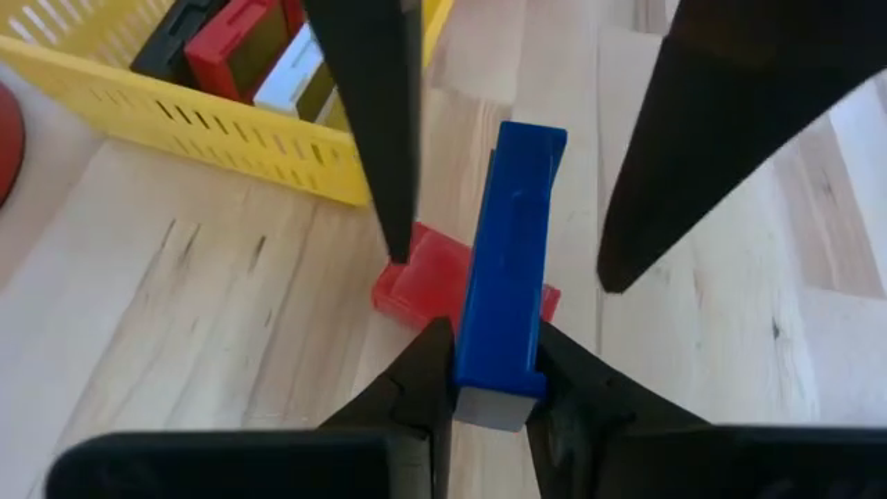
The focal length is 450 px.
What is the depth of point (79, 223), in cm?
17.5
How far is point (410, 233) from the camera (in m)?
0.094
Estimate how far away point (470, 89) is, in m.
0.230
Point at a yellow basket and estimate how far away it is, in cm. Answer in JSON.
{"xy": [72, 40], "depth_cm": 17.8}
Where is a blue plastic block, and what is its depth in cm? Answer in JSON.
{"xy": [501, 383], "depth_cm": 7.4}
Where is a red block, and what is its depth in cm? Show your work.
Pixel: (420, 289)
Opposite edges: (407, 325), (450, 238)
Apparent size = √((450 − 407)² + (325 − 238)²) = 97 px
True size ≈ 3.6 cm
Depth = focal length × true size ÷ apparent size = 450 × 3.6 ÷ 97 = 16.7 cm
